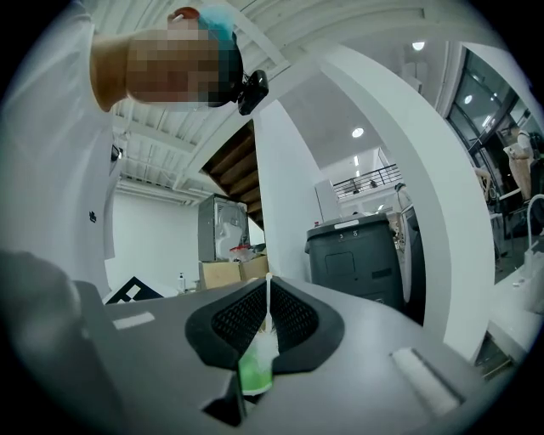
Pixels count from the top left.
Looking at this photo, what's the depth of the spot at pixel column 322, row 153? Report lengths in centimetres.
448.5 centimetres.
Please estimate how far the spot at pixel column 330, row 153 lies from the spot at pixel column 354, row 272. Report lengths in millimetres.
5069 millimetres.
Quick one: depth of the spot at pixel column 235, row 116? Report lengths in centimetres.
115.8 centimetres.
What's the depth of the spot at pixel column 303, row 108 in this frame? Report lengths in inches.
117.8 inches.
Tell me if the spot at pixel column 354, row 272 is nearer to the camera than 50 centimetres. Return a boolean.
False
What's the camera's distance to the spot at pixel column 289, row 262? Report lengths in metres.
0.867 metres.
